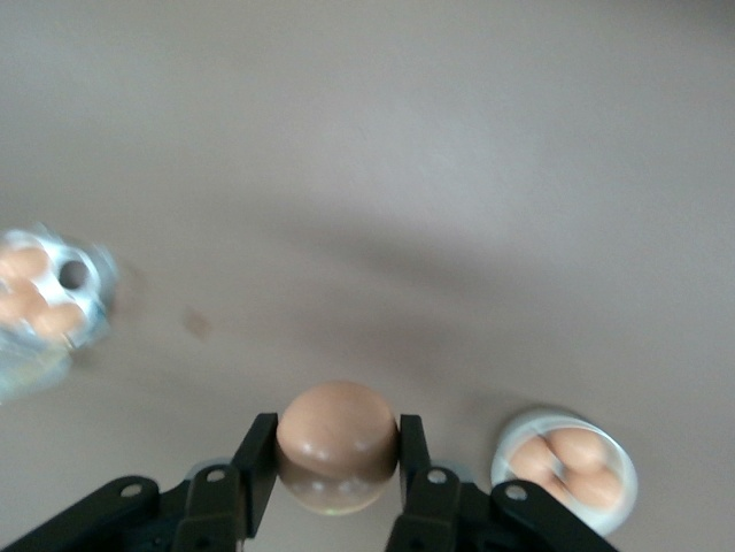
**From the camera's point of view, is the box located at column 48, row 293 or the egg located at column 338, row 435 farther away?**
the box

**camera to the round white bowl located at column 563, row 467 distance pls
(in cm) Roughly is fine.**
approximately 41 centimeters

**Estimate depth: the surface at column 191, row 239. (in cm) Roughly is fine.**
approximately 46 centimeters

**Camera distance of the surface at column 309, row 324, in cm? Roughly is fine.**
approximately 46 centimeters

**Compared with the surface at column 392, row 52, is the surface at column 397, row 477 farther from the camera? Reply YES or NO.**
YES

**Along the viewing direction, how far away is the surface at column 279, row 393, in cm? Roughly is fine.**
approximately 47 centimeters

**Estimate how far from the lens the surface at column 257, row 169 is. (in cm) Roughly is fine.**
approximately 44 centimeters

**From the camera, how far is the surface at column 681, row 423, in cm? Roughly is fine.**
approximately 43 centimeters

